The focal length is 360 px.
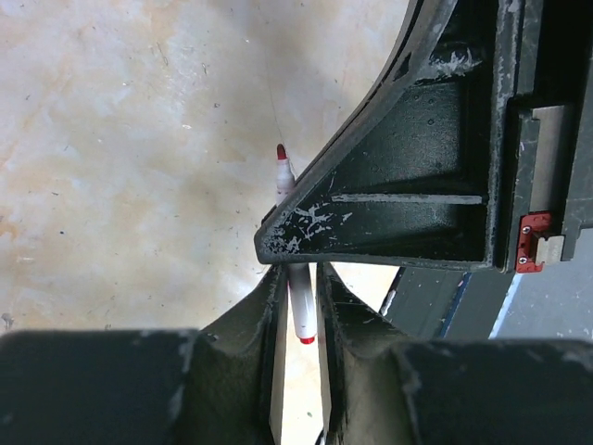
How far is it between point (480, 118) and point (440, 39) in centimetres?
2.3

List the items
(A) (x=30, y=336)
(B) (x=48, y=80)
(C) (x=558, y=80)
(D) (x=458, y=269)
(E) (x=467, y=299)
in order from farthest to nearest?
1. (E) (x=467, y=299)
2. (B) (x=48, y=80)
3. (D) (x=458, y=269)
4. (C) (x=558, y=80)
5. (A) (x=30, y=336)

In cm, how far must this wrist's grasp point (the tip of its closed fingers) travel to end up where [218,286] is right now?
6.2

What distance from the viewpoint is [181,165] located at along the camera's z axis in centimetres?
17.3

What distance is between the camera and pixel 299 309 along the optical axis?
150mm

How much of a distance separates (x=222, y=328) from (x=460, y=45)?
0.299ft

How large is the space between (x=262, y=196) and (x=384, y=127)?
100mm

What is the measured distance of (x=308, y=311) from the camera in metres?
0.150

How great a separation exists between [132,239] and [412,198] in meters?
0.127

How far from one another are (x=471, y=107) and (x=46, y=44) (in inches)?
6.30

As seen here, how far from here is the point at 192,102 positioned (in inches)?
6.76

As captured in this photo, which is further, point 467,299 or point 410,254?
point 467,299

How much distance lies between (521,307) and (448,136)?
27.6 centimetres

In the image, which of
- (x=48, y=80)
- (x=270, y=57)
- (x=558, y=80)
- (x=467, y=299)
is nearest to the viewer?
(x=558, y=80)

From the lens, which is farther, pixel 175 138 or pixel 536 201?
pixel 175 138

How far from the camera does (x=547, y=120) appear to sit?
88 mm

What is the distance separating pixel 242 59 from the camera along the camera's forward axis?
180 millimetres

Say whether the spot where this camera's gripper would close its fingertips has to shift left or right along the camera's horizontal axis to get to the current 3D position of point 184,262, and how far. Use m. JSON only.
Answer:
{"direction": "left", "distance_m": 0.059}

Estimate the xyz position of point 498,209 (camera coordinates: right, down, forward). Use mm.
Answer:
(57, -4, 103)

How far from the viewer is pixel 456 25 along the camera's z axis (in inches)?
3.61

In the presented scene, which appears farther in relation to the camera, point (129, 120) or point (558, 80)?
point (129, 120)

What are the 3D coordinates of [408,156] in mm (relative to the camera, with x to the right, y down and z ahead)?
(33, -20, 110)

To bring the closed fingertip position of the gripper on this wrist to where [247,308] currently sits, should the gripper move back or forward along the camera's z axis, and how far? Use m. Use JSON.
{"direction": "back", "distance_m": 0.055}

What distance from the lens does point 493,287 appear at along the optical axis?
0.292 metres

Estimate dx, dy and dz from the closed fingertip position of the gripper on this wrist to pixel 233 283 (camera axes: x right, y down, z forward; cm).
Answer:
(-3.7, 1.3, 4.5)

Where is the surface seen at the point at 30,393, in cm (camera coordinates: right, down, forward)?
(-2.4, 1.5, 3.1)

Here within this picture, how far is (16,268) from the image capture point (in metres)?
0.148
